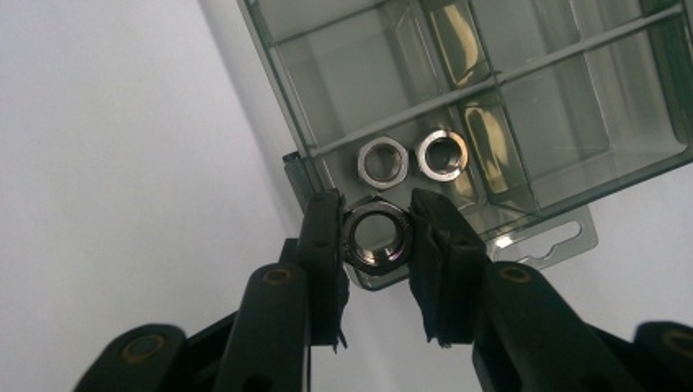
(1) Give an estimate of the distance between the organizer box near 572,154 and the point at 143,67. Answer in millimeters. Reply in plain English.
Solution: Roughly 187 millimetres.
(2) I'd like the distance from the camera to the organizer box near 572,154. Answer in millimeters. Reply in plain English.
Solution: Maybe 158 millimetres.
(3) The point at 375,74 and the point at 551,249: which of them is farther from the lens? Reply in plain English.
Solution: That would be the point at 375,74.
